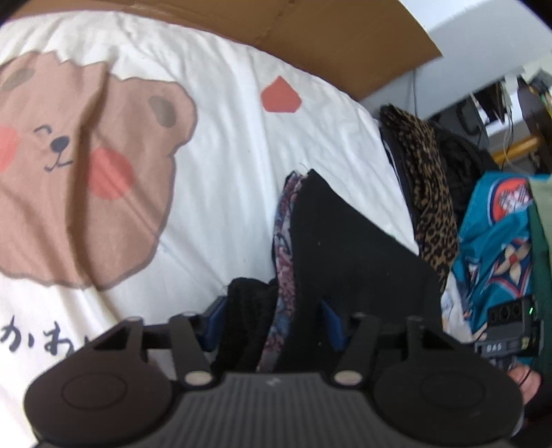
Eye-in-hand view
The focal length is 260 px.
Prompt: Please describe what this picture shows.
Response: A black gripper is positioned over a folded dark cloth lying on a white patterned sheet, with more fabric and another gripper visible at the right.

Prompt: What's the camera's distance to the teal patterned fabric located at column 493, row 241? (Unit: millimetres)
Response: 441 millimetres

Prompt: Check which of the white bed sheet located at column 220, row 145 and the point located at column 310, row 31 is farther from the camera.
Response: the point located at column 310, row 31

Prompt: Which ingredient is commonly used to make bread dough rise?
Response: Yeast.

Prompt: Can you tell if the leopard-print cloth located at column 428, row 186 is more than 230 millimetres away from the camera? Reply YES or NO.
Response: YES

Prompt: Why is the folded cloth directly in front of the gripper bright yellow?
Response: It is not yellow; it is black.

